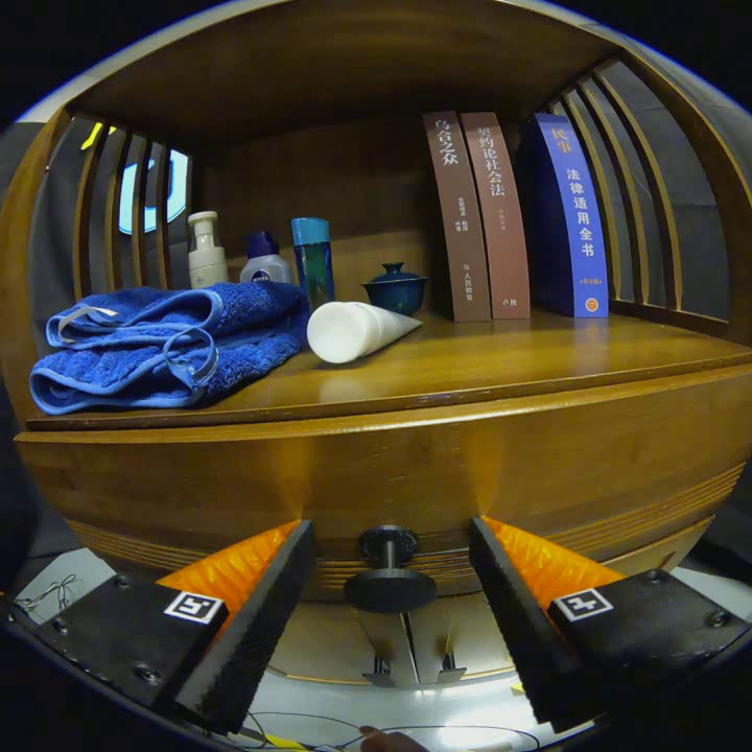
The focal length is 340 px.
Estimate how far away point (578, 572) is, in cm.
8.1
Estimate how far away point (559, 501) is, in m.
0.13
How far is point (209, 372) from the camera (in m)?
0.14
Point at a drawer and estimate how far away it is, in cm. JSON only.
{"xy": [448, 475], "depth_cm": 12.7}
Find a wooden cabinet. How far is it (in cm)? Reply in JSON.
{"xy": [384, 469], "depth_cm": 12.5}
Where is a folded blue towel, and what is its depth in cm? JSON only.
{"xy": [165, 345], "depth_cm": 12.6}
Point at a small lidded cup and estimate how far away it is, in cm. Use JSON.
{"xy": [396, 289], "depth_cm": 34.0}
